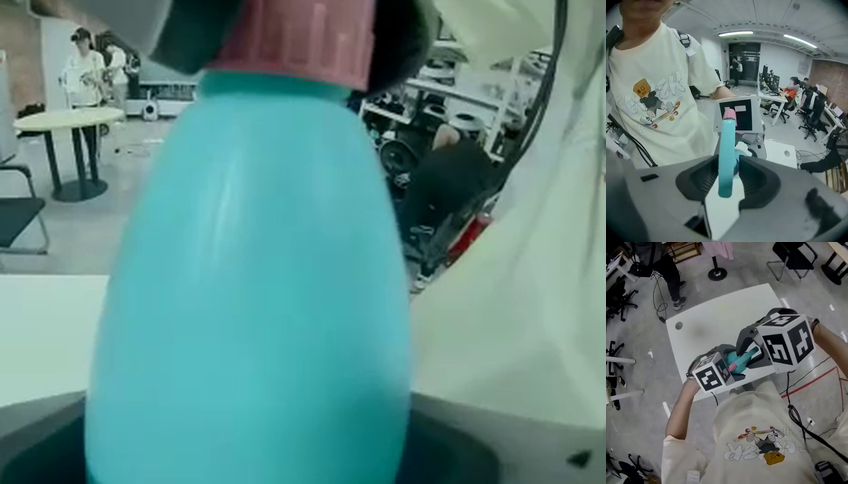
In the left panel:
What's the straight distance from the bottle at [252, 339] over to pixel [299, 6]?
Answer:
About 7.6 centimeters
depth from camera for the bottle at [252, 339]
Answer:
About 5.1 centimeters
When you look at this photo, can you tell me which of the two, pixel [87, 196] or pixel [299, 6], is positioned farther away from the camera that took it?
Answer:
Pixel [87, 196]
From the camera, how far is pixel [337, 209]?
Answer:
About 6.1 centimeters
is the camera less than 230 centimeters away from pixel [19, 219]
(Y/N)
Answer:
Y
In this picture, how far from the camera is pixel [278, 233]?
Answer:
About 5.6 centimeters
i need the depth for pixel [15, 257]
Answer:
About 134.5 centimeters
